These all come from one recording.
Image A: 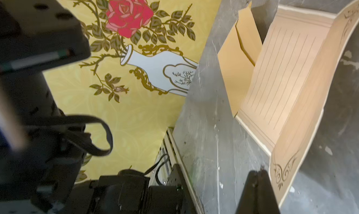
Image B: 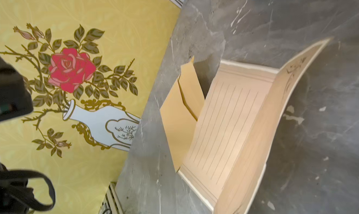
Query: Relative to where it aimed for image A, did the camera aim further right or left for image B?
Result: Right
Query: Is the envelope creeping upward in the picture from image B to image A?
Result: Yes
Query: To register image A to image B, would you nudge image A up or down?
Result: Down
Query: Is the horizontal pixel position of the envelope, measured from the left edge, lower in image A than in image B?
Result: No
